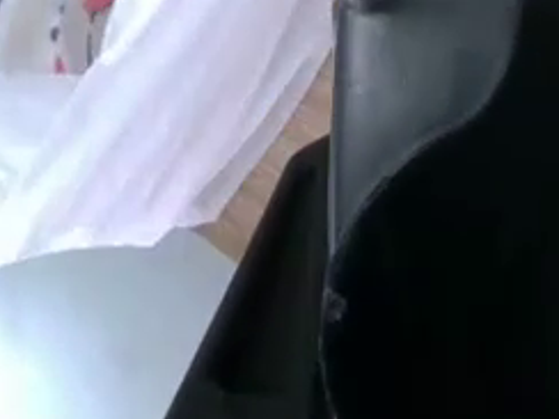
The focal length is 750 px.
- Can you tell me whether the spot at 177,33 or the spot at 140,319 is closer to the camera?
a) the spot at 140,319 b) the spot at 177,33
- b
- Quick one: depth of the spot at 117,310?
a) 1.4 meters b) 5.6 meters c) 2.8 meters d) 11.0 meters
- a
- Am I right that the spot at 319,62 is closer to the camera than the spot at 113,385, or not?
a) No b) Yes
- b
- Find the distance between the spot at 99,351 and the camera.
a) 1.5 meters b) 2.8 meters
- a
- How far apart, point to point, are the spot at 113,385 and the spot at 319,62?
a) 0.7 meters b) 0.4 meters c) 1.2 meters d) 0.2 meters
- c
